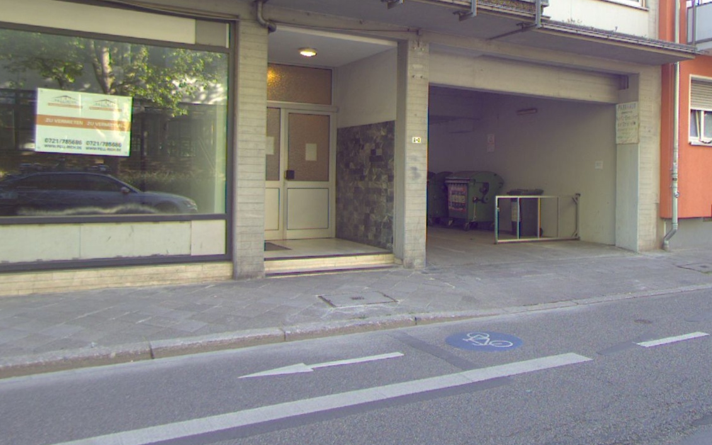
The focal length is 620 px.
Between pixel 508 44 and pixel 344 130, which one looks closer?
pixel 508 44

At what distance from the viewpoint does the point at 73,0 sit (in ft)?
24.1

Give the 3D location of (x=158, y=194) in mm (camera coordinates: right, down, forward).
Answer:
(-4097, -575, 13284)

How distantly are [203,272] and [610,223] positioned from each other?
8240 mm

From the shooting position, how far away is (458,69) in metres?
10.3

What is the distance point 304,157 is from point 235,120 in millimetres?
3187

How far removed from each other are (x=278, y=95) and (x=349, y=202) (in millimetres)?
2239

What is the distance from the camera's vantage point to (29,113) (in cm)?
724

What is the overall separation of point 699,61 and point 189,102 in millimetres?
10021

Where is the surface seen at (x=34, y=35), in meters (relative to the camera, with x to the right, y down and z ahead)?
(-3.87, -2.17, 7.65)

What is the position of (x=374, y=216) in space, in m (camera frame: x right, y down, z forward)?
(0.31, -0.10, 10.16)

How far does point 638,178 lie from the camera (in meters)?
11.7

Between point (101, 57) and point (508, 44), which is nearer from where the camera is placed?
point (101, 57)

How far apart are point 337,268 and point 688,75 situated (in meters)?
8.79

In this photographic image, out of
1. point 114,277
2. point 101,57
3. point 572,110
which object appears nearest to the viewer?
point 114,277

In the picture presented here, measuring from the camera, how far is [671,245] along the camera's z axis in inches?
467

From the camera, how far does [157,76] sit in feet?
36.3

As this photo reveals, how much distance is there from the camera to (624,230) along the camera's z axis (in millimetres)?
11958

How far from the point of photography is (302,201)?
11398 millimetres

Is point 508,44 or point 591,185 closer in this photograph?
point 508,44

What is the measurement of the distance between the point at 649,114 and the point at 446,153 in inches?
265

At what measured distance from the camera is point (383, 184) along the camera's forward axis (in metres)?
9.74

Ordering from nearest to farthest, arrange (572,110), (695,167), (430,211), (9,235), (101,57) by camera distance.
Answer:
(9,235) < (101,57) < (695,167) < (572,110) < (430,211)
